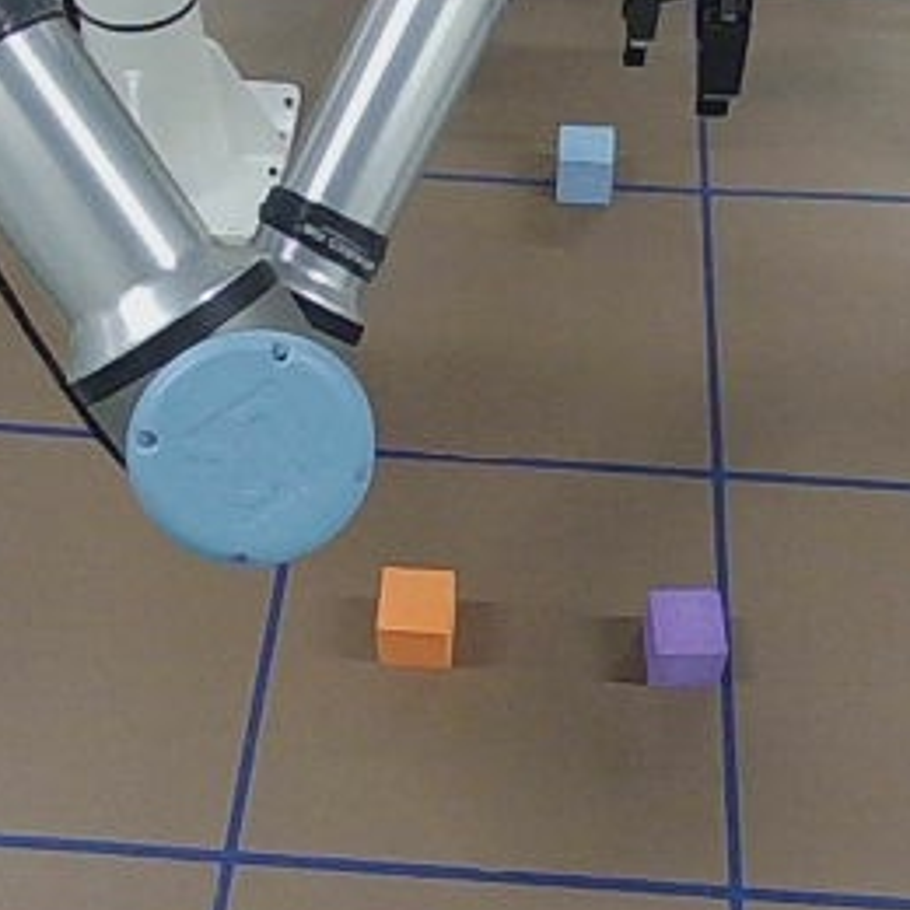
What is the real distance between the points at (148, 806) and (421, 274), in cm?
62.8
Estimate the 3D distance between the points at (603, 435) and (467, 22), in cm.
56.6
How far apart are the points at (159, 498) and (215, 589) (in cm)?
56.8
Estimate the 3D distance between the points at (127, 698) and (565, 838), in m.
0.39
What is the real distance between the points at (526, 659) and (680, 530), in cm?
19.7
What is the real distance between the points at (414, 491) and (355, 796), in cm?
30.3
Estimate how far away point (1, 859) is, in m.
1.02
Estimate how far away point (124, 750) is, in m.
1.07
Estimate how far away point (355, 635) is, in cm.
112.4
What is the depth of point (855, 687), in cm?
110.4
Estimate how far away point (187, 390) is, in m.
0.59
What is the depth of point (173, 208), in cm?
61.8
